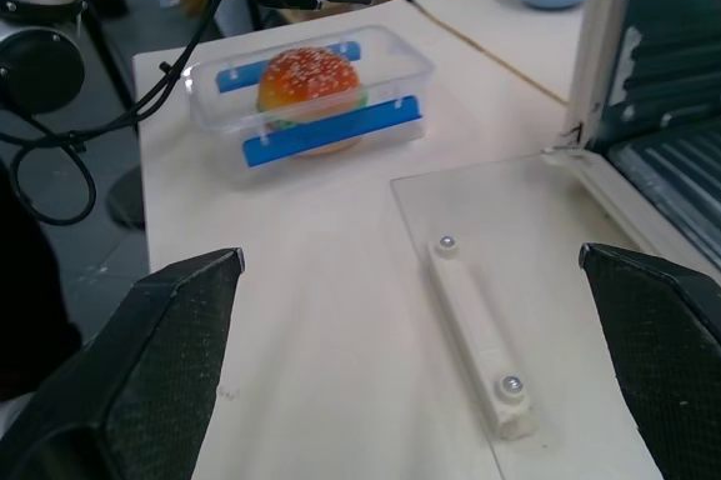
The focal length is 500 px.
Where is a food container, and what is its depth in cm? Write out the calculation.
Pixel: (251, 136)
Edge pixels: (196, 125), (430, 74)
Apparent span = √((430 − 196)² + (125 − 74)²) = 239 px
Actual span ≈ 18.7 cm
Distance = focal length × actual span ÷ apparent span = 500 × 18.7 ÷ 239 = 39.1 cm
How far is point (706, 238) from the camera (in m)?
0.28
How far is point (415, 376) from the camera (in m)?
0.26
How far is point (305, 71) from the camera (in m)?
0.40
